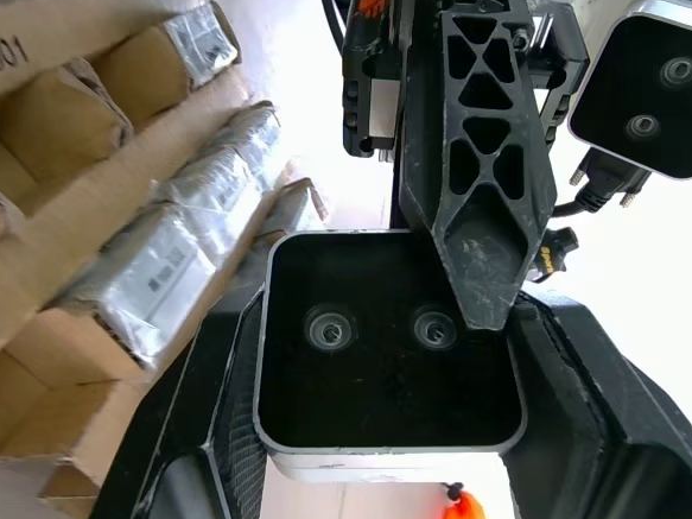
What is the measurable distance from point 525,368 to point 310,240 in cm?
4.4

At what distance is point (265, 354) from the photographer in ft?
0.260

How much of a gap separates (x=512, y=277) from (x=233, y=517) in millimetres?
58

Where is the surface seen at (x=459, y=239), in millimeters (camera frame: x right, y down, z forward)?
(20, -4, 83)

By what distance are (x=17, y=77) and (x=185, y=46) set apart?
0.246 feet

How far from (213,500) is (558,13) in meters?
0.129

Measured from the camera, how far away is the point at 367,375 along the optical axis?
0.078 meters

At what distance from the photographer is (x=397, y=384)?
0.077m

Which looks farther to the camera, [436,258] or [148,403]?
[436,258]

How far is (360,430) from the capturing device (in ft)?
0.241

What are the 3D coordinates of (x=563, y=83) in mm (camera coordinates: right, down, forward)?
(53, -43, 117)

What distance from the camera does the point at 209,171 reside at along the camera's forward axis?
0.182 metres

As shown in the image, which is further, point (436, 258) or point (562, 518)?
point (436, 258)

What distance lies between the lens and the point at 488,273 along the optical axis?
0.082m

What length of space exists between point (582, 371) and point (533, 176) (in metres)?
0.031

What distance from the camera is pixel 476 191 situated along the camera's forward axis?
80 millimetres

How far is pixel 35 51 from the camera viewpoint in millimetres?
125

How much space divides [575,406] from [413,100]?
2.37 inches

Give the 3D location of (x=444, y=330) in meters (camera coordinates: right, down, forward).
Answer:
(0.017, 0.012, 0.080)

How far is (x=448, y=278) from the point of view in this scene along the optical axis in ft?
0.275
